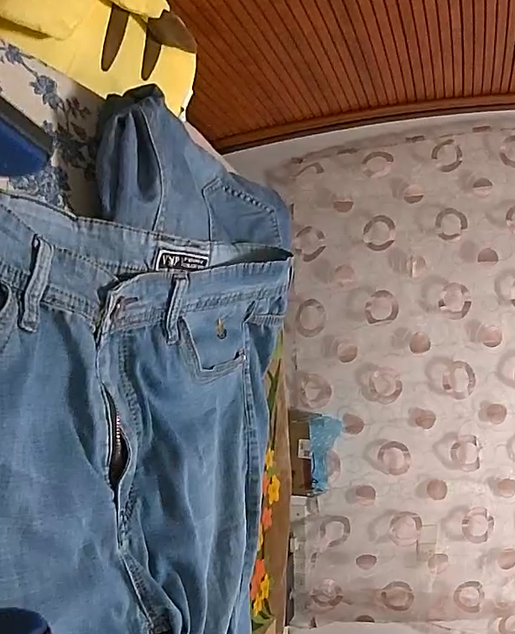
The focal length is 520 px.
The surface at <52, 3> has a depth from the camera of 445 mm.
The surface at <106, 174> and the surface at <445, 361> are 1984 mm apart.
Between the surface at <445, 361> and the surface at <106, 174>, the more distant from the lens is the surface at <445, 361>.
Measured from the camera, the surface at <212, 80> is 1085 mm away.
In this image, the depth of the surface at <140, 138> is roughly 350 mm.
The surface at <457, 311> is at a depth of 2079 mm.
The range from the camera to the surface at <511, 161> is 2031 mm.
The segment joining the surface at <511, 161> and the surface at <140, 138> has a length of 2155 mm.
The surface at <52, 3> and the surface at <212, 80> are 679 mm apart.
